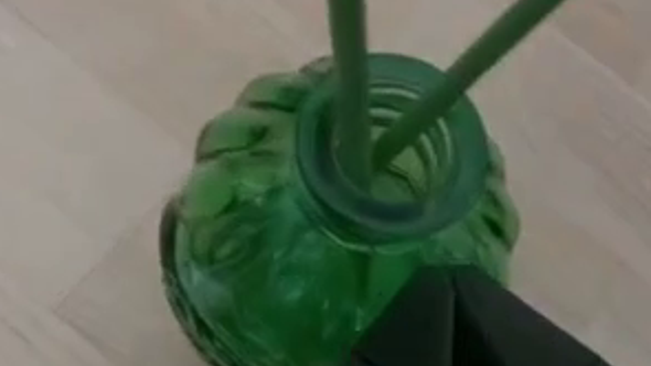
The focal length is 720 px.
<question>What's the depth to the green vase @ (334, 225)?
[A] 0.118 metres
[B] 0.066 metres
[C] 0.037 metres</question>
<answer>A</answer>
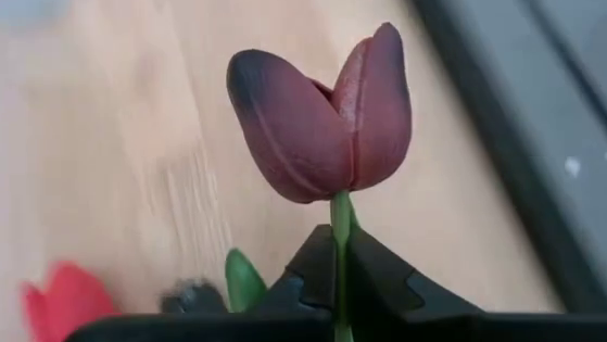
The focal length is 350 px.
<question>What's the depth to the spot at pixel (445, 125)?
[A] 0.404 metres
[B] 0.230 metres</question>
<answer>B</answer>
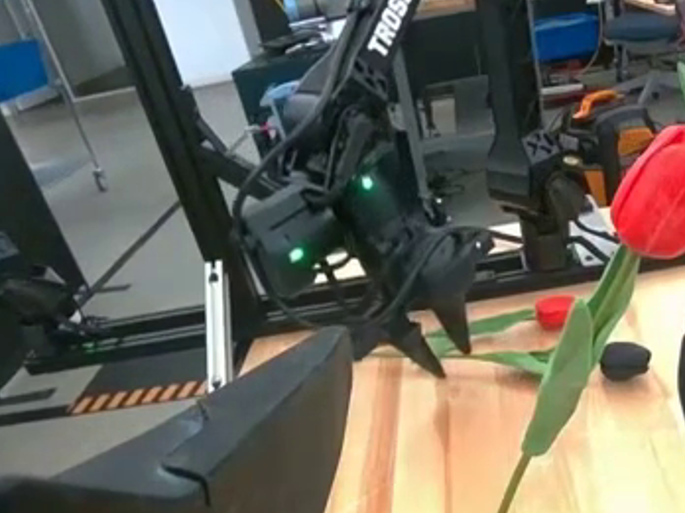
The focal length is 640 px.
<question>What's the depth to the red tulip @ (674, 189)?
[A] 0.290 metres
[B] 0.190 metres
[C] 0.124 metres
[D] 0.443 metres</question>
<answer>B</answer>
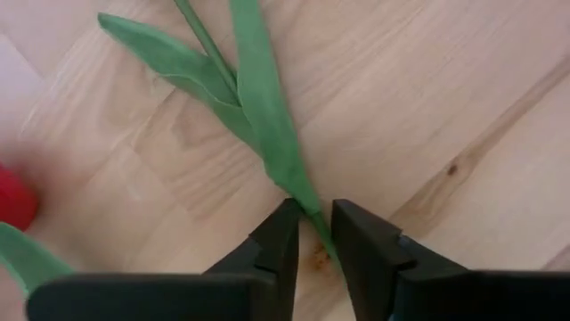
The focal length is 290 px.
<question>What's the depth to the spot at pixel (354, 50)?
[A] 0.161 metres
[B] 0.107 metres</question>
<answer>B</answer>
